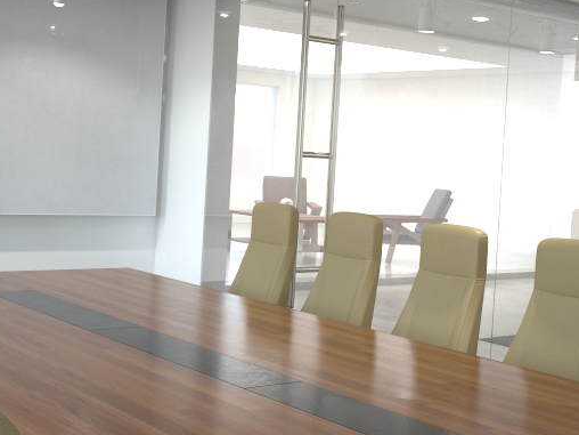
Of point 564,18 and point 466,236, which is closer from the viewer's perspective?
point 466,236

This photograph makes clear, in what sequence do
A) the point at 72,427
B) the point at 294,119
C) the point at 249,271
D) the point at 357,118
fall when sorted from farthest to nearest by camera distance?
the point at 294,119, the point at 357,118, the point at 249,271, the point at 72,427

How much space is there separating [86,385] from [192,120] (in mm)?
7437

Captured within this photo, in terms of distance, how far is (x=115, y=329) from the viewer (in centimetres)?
463

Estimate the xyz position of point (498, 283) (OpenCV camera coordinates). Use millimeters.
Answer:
(1529, 482, 7343)

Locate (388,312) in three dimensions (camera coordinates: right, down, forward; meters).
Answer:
(0.81, 0.77, 8.28)

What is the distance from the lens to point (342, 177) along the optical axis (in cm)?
876

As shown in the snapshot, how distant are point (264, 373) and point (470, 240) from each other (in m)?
1.75

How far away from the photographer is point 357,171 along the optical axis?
8.60m

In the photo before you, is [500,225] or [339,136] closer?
[500,225]

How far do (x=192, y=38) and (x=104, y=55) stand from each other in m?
0.94

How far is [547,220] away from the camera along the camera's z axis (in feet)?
22.9

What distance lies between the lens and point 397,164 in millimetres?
8208

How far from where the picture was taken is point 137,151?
10903 mm

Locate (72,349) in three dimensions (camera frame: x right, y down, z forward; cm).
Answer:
(-87, 53, 413)

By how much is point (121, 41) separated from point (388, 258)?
163 inches

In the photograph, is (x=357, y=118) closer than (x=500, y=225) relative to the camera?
No

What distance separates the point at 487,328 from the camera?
24.4ft

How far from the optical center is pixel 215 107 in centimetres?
1037

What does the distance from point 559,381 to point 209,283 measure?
265 inches

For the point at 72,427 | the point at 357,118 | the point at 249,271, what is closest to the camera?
the point at 72,427

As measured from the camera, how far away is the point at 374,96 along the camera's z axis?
8.43m

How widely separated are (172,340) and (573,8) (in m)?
3.94
